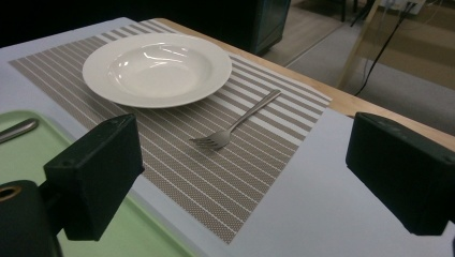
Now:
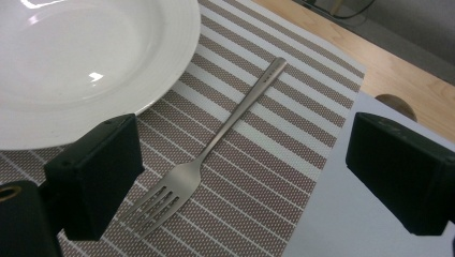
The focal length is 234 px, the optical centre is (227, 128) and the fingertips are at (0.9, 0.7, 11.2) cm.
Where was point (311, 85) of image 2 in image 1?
[296, 103]
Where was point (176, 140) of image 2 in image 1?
[214, 121]
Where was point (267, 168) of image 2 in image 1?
[269, 138]
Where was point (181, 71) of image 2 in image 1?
[217, 88]
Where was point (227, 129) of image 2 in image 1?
[244, 118]
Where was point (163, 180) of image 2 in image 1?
[208, 137]
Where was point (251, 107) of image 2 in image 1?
[259, 110]
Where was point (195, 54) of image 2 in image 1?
[226, 86]
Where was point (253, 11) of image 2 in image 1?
[263, 70]
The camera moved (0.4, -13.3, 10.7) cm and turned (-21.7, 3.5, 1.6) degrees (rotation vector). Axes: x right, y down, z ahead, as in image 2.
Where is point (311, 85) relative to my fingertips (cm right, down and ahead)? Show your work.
Match in image 1: (296, 103)
Lens distortion: small
Corrected for the turn = (296, 103) rotated by (21.7, -3.5, -1.6) degrees = (286, 4)
Disparity in y = 4 − 85 = -81 px
Pixels from centre = 4 − 128 = -124 px
Depth = (focal length × move down − pixels from centre × move ahead) / disparity = (234 × (-13.3) − (-124) × 10.7) / (-81) = (-3112.2 − (-1326.8)) / (-81) = -1785.4 / (-81) = 22.0 cm
Right of the camera = (x − centre x) × depth / focal length = (311 − 227) × 22.0 / 234 = 7.9 cm
Down from the camera = (y − centre y) × depth / focal length = (85 − 128) × 22.0 / 234 = -4.0 cm
From the fingertips = (right, down, depth) − fingertips = (7.9, -4.0, 22.0) − (0.9, 0.7, 11.2) = (7.0, -4.7, 10.8) cm
Is that point where the fingertips would close? no
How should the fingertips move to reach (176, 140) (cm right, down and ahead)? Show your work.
Match in image 1: (214, 121)
Lens distortion: small
Corrected for the turn = (214, 121) rotated by (21.7, -3.5, -1.6) degrees = (196, 27)
Disparity in y = 27 − 140 = -113 px
Pixels from centre = 27 − 128 = -101 px
Depth = (focal length × move down − pixels from centre × move ahead) / disparity = (234 × (-13.3) − (-101) × 10.7) / (-113) = (-3112.2 − (-1080.7)) / (-113) = -2031.5 / (-113) = 18.0 cm
Right of the camera = (x − centre x) × depth / focal length = (176 − 227) × 18.0 / 234 = -3.9 cm
Down from the camera = (y − centre y) × depth / focal length = (140 − 128) × 18.0 / 234 = 0.9 cm
From the fingertips = (right, down, depth) − fingertips = (-3.9, 0.9, 18.0) − (0.9, 0.7, 11.2) = (-4.8, 0.2, 6.8) cm
Is that point where the fingertips would close? no
